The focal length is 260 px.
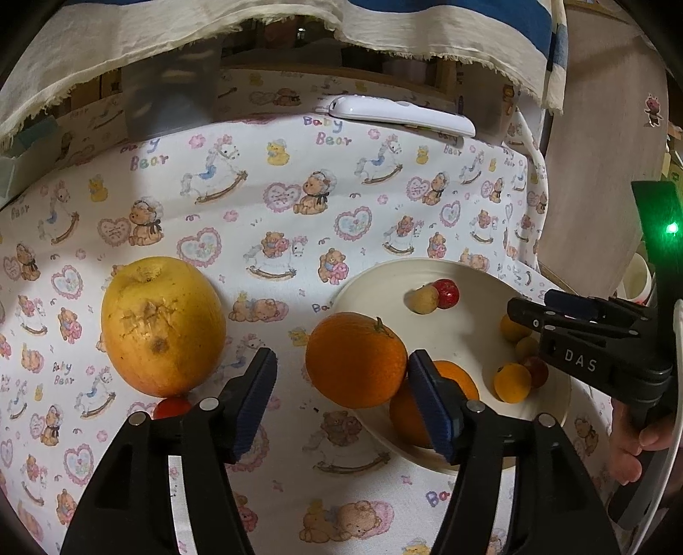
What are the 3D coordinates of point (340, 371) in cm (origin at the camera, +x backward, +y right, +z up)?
(-9.4, 0.0, -3.2)

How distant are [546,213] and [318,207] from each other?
35.0cm

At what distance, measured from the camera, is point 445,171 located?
0.237 metres

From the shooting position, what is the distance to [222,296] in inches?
8.00

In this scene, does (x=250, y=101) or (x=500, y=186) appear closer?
(x=250, y=101)

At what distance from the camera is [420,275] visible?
0.770ft

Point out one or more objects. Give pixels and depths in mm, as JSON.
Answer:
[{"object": "white remote control", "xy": [401, 113], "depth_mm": 176}, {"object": "small red fruit", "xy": [171, 408], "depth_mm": 116}, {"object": "large yellow fruit", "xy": [162, 327], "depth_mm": 110}, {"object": "cream plate", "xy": [470, 273], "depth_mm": 234}]

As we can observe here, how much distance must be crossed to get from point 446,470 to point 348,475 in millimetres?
53

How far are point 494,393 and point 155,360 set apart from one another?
21.5 centimetres

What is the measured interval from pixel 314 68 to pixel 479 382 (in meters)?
0.373

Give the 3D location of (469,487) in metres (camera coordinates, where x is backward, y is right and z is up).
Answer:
(-0.041, 0.030, -0.047)

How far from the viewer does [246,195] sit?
172 mm

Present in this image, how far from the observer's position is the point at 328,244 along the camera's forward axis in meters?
0.231

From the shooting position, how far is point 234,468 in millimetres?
111

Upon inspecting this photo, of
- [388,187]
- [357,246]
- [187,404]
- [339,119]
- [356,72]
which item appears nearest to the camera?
[187,404]

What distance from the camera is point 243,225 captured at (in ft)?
0.612

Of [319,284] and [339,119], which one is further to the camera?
[319,284]

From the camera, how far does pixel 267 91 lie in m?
0.217
